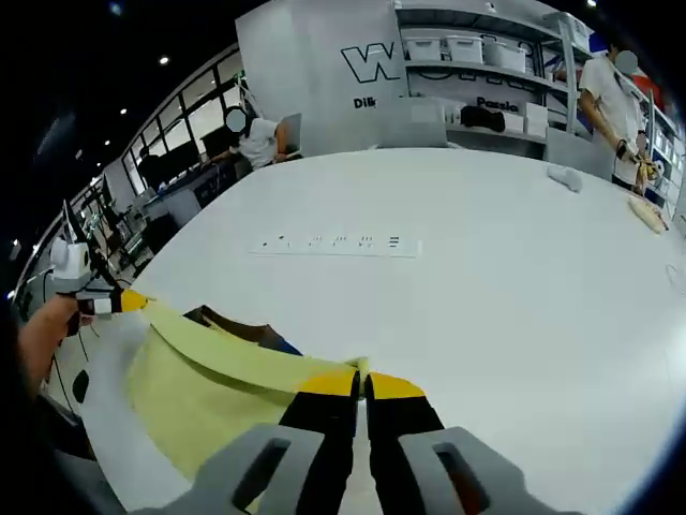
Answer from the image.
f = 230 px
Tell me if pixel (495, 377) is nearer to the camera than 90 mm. no
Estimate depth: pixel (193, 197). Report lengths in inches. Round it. 61 in
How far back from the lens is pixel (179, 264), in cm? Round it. 41 cm
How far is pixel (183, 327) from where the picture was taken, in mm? 192 mm
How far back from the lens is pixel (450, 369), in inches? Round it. 7 in
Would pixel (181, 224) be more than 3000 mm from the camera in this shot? no
